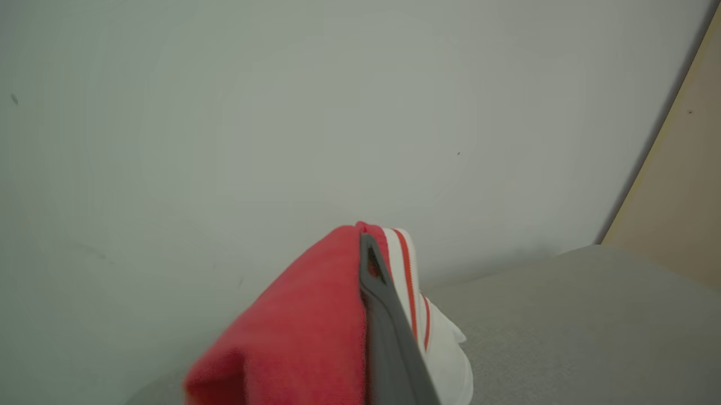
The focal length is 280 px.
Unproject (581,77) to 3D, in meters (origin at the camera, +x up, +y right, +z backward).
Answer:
(0.253, 0.383, -0.449)

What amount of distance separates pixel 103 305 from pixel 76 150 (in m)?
0.192

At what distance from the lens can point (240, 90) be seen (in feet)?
0.940

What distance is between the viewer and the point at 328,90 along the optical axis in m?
0.318

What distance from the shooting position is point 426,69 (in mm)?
348

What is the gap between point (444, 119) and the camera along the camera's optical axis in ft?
1.283

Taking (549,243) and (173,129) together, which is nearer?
(173,129)

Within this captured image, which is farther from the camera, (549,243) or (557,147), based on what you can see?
(549,243)

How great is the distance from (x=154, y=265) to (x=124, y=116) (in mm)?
174

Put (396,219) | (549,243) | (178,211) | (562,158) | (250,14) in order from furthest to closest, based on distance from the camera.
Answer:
(549,243) → (562,158) → (396,219) → (178,211) → (250,14)

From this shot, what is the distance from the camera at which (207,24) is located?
0.252 metres

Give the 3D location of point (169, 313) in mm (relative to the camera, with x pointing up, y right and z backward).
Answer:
(-120, -257, -367)

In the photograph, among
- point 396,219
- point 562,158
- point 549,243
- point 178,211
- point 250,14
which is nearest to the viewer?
point 250,14

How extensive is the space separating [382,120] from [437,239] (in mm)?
241

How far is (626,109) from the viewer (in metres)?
0.527

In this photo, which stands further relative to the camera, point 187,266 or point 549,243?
point 549,243

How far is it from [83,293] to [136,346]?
4.11 inches

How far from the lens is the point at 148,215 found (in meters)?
0.305

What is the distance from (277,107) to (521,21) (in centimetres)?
35.8

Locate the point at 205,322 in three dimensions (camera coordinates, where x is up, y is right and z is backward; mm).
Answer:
(-143, -223, -394)

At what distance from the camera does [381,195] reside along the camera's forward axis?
410 mm

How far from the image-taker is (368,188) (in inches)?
15.62

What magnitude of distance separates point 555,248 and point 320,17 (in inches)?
27.23
